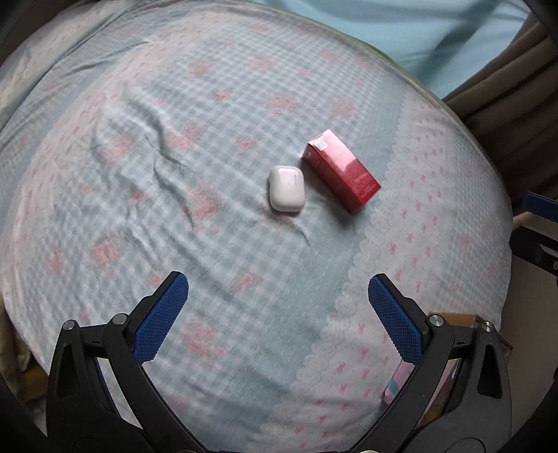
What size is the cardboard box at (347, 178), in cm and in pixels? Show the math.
Real span ≈ 10.2 cm
Edge pixels: (313, 139), (367, 201)
Span in the image = √((367 - 313)² + (201 - 139)²) = 82 px
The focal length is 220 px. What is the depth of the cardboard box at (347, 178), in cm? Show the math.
Depth = focal length · real span / span in the image = 220 · 10.2 / 82 = 27.4 cm
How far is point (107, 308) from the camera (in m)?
0.182
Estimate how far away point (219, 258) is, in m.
0.234
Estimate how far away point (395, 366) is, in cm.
23.1
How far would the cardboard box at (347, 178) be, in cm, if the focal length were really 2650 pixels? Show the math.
Depth = focal length · real span / span in the image = 2650 · 10.2 / 82 = 329.6 cm
